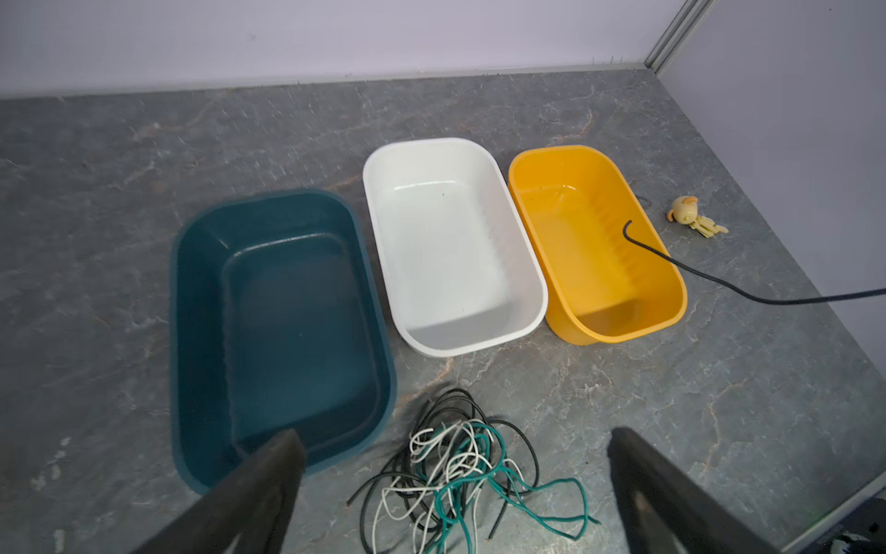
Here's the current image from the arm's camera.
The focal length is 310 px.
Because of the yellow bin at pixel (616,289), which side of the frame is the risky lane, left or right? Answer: right
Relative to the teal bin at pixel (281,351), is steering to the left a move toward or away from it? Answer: toward
